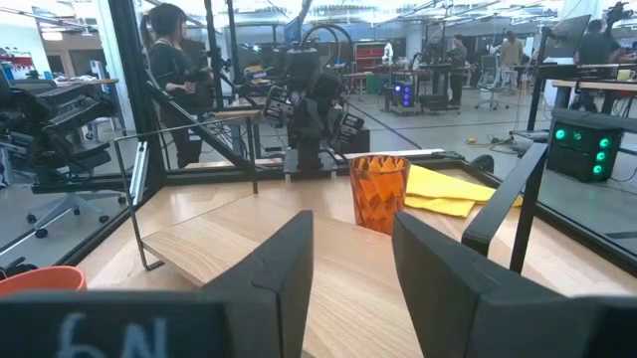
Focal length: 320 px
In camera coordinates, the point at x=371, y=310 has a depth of 30.0 cm.
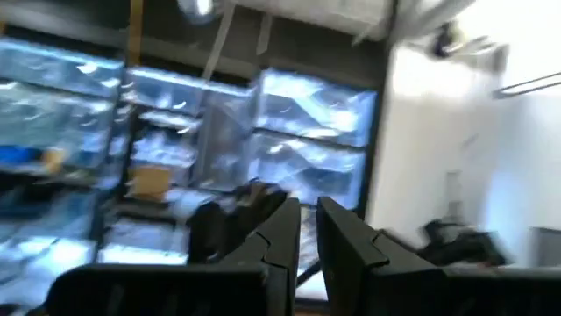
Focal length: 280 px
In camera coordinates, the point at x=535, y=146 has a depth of 227.9 cm.
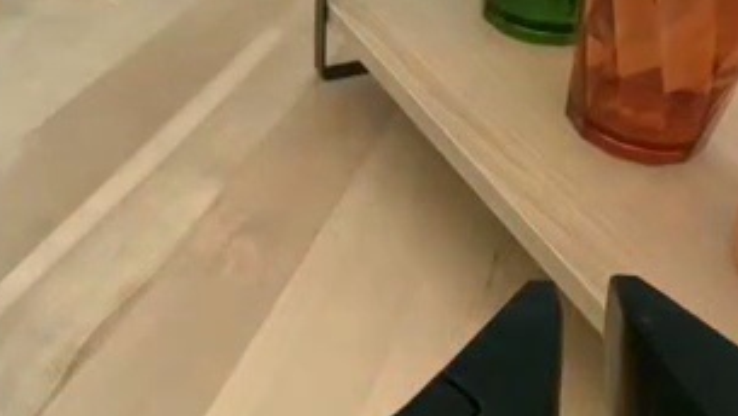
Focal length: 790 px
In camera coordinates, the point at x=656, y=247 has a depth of 28.0 cm.
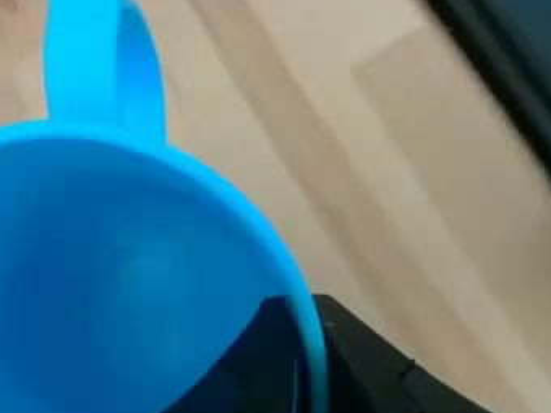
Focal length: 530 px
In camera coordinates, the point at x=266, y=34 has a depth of 26.1 cm.
